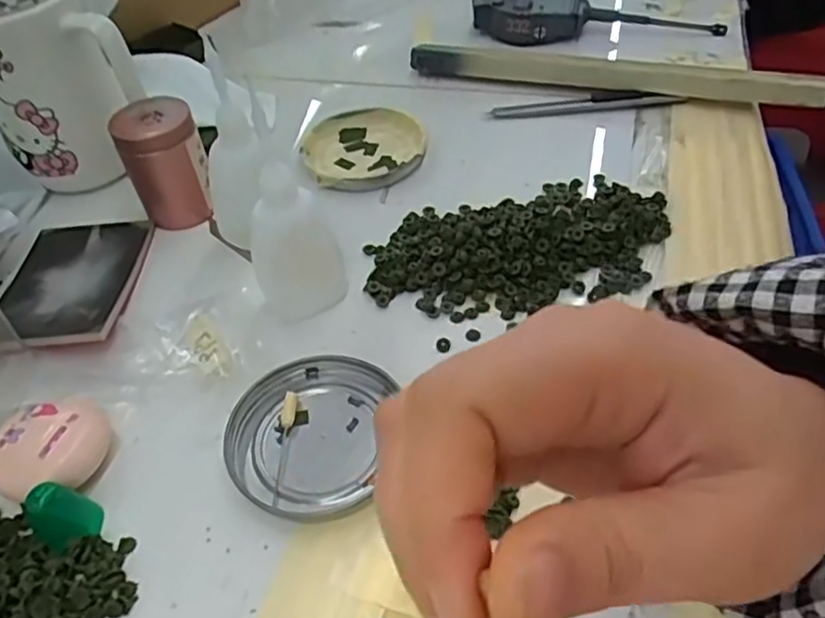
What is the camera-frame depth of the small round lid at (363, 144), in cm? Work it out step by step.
Edge pixels: (302, 159), (427, 140)
Actual span parallel to the image plane ~ 8.3 cm
Span in pixels = sqrt((427 - 302)**2 + (159 - 140)**2) = 126 px
Focal length ~ 690 px
Distance = focal length * actual span / span in pixels = 690 * 8.3 / 126 = 45.5 cm
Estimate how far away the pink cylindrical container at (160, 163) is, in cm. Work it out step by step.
Edge pixels: (140, 99), (194, 226)
Actual span parallel to the image plane ~ 8.0 cm
Span in pixels = sqrt((194 - 140)**2 + (226 - 99)**2) = 138 px
Distance = focal length * actual span / span in pixels = 690 * 8.0 / 138 = 40.0 cm
